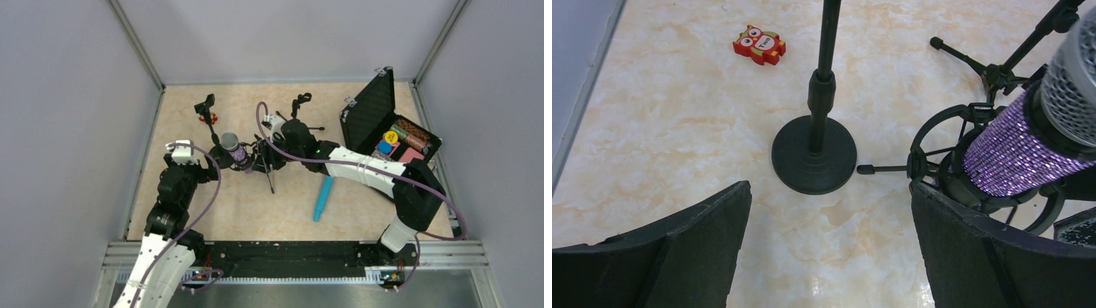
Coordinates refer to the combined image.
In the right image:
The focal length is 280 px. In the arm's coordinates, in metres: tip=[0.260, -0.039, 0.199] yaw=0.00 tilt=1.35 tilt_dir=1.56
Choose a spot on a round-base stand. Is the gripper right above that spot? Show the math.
Round-base stand: pixel (812, 156)
Where the gripper would land: (814, 247)
Offset right in the picture ≈ -0.006 m
Offset up in the picture ≈ 0.105 m
Picture right, in the arm's axes = (cos(yaw), sin(yaw)) = (cos(0.00), sin(0.00)) = (1.000, 0.000)
Picture up, in the arm's axes = (-sin(yaw), cos(yaw)) = (0.000, 1.000)
Move = offset right · picture right + offset up · picture up = -0.006 · (1.000, 0.000) + 0.105 · (0.000, 1.000) = (-0.006, 0.105) m
New position = tip + move = (0.260, -0.039) + (-0.006, 0.105) = (0.254, 0.066) m
Distance to move = √((-0.006)² + 0.105²) = 0.105 m
Lined up (within 0.02 m)? 0.105 ≥ 0.02, so no
